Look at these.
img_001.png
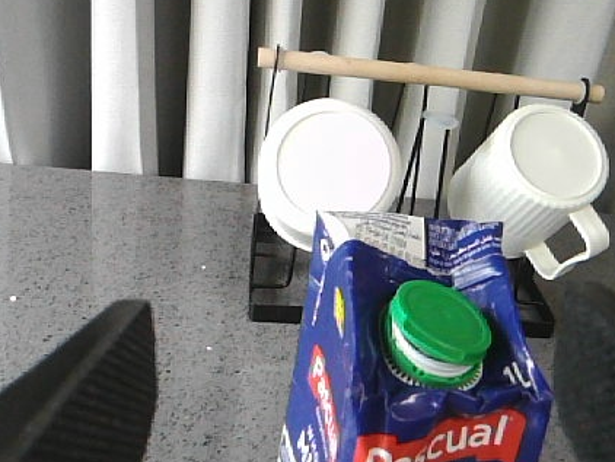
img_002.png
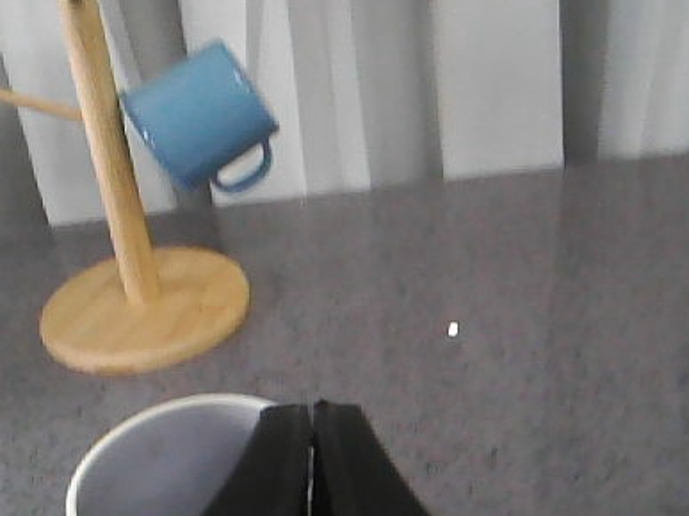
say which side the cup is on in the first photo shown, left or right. right
